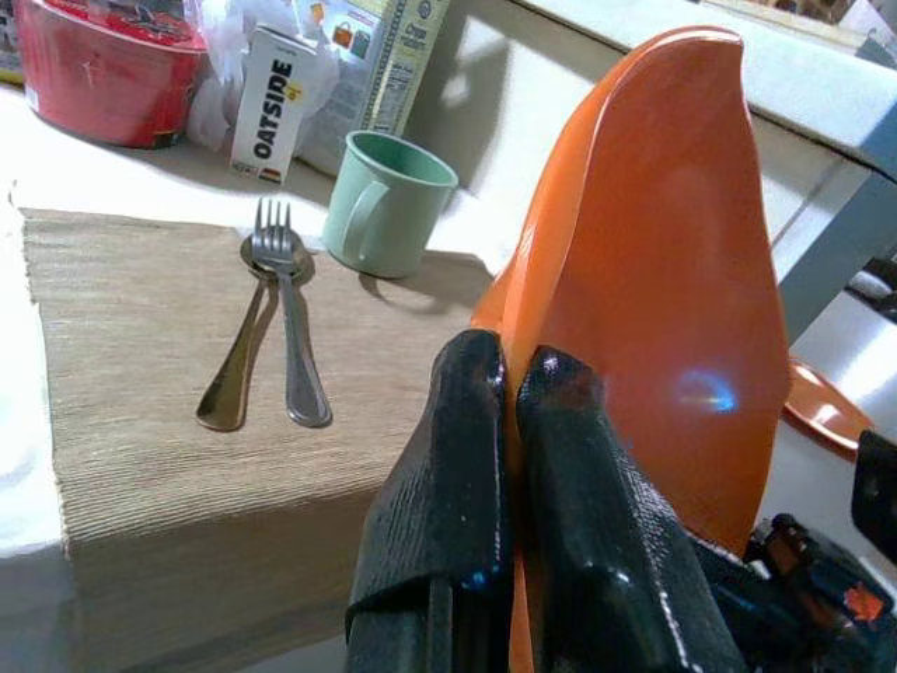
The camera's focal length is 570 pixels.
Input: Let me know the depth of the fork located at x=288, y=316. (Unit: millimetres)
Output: 332 millimetres.
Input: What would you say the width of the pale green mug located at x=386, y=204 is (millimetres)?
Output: 75 millimetres.
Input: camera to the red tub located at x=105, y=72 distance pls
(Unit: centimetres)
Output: 39.1 centimetres.
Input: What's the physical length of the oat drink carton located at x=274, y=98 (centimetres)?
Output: 11.1 centimetres.
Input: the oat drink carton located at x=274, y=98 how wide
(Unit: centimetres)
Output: 4.8 centimetres.
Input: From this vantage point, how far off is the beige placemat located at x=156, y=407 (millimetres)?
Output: 244 millimetres.
